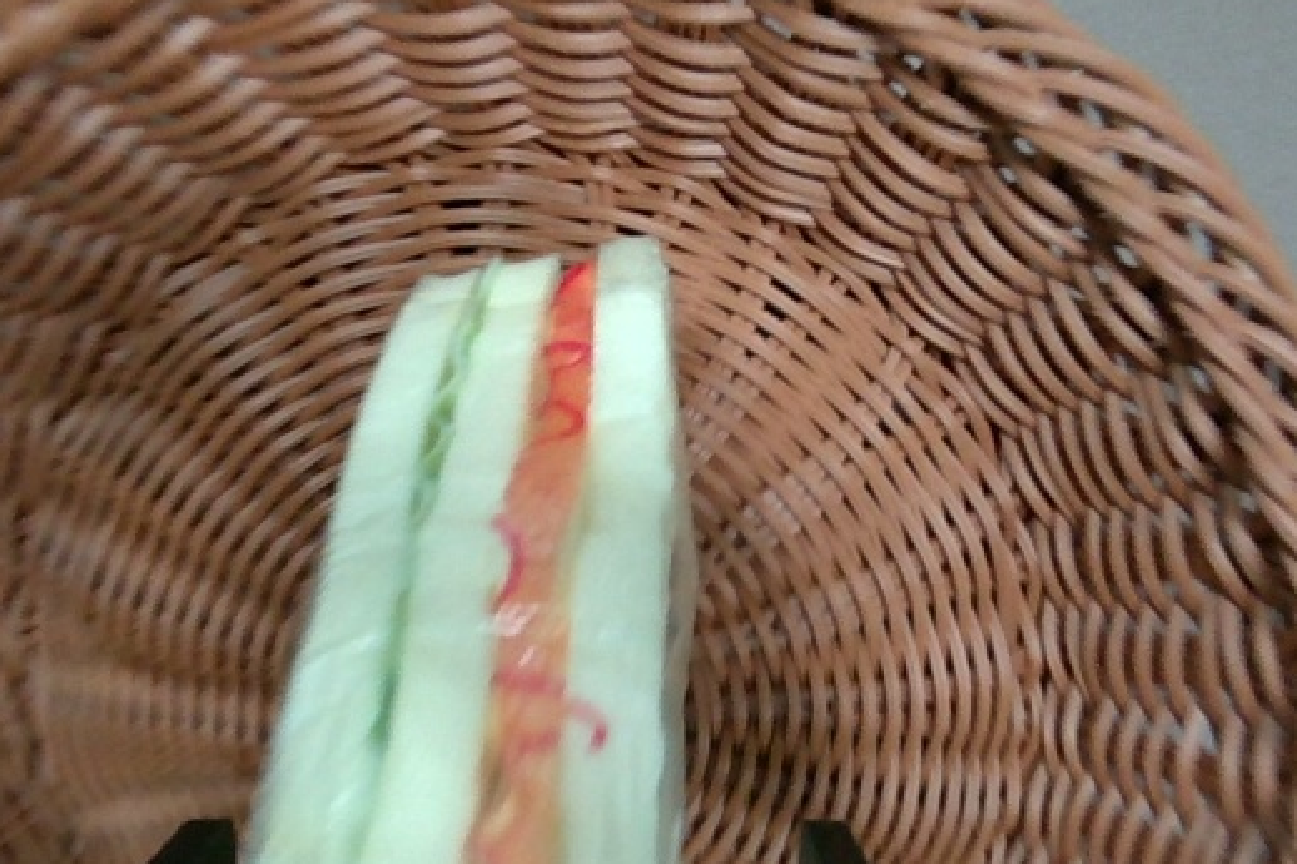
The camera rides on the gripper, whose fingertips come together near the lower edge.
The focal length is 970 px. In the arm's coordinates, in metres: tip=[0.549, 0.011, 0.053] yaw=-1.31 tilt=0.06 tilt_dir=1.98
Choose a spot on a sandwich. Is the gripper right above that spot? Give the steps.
Sandwich: pixel (504, 667)
Where the gripper would land: (525, 837)
Gap right in the image ≈ 0.003 m
Gap up in the image ≈ 0.043 m
Image right, in the arm's axes = (cos(yaw), sin(yaw)) = (cos(-1.31), sin(-1.31)) = (0.258, -0.966)
Image up, in the arm's axes = (-sin(yaw), cos(yaw)) = (0.966, 0.258)
Move = gap right × image right + gap up × image up = 0.003 × (0.258, -0.966) + 0.043 × (0.966, 0.258) = (0.042, 0.008) m
New position = tip + move = (0.549, 0.011) + (0.042, 0.008) = (0.591, 0.019) m
Length of the move = √(0.042² + 0.008²) = 0.043 m
Lined up (within 0.02 m)? 0.043 ≥ 0.02, so no
